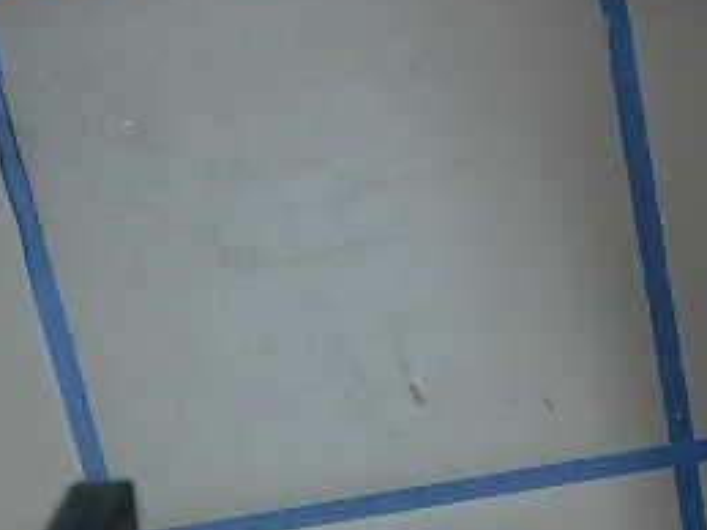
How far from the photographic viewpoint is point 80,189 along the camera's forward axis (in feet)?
1.621

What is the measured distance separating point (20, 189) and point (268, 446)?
0.459 ft

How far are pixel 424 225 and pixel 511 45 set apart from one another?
7.6cm

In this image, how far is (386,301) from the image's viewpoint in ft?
1.619

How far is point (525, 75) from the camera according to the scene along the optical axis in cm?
47.0

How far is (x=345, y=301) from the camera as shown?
0.495 m

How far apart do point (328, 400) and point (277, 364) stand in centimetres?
2.5

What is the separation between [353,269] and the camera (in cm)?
49.2

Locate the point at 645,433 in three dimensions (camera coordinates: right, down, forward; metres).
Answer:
(0.115, 0.066, 0.495)

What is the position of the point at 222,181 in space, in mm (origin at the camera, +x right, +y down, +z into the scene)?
(-50, -32, 489)

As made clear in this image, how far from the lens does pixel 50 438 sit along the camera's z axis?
1.693ft

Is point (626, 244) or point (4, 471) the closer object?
point (626, 244)

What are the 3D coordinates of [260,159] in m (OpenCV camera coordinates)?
(-0.035, -0.040, 0.486)

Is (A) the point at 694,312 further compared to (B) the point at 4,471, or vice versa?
(B) the point at 4,471

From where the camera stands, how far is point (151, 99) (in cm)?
48.3

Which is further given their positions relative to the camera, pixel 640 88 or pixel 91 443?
pixel 91 443

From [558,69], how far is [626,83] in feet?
0.086

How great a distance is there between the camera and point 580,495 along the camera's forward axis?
50.2 cm

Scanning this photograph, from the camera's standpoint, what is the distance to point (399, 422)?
0.503 meters

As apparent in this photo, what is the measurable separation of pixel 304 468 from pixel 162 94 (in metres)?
0.158

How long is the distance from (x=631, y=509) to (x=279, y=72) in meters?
0.221
